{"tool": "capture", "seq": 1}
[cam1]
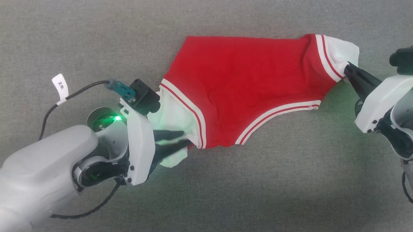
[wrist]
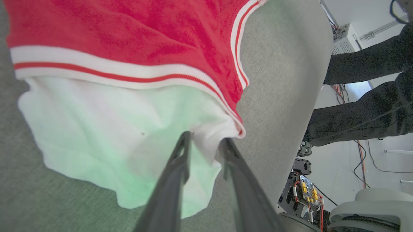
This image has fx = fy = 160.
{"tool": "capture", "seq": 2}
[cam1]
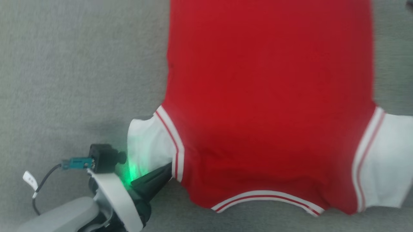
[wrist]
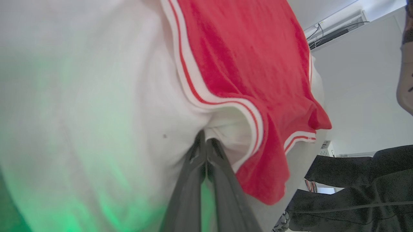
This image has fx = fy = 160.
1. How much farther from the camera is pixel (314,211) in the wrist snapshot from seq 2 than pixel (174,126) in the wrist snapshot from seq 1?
0.451 m
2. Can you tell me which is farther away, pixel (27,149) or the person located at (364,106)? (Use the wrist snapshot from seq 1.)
the person located at (364,106)
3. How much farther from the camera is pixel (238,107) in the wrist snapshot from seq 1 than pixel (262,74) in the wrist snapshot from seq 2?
0.035 m
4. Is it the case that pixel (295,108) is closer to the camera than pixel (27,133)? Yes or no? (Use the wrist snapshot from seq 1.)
no
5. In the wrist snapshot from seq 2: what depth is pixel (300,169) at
0.220 m
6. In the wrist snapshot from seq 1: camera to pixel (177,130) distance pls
0.130 m
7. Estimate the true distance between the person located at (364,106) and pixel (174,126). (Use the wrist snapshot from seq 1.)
0.755 m
